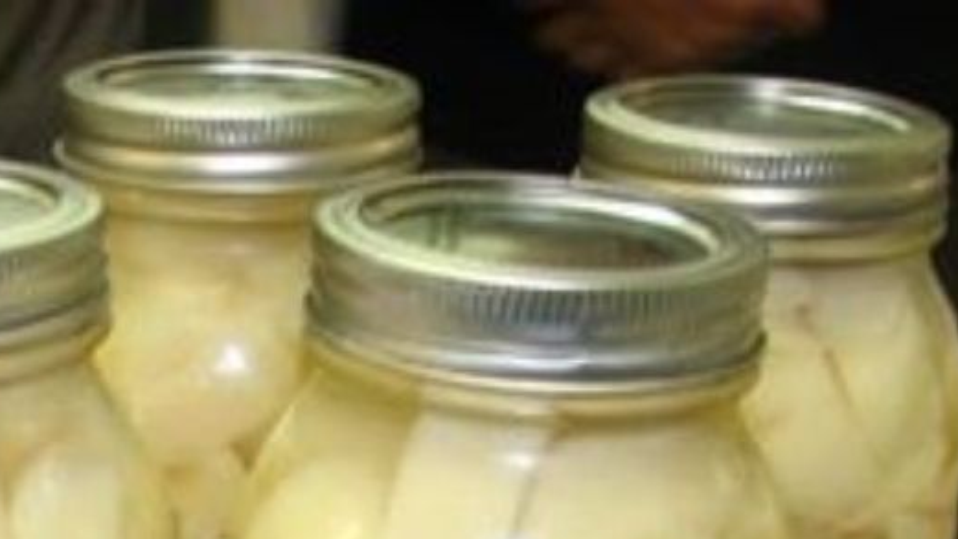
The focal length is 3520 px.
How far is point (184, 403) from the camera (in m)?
0.659
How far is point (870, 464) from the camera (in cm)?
65.2
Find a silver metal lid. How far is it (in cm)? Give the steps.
Position in the image: (536, 278)
Edges: (315, 265), (760, 297)
Size in pixels = sqrt((760 - 315)**2 + (297 - 265)**2) = 446 px
Actual size ~ 7.2 cm
Depth = focal length * actual size / size in pixels = 3520 * 7.2 / 446 = 56.8 cm
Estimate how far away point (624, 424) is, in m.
0.572
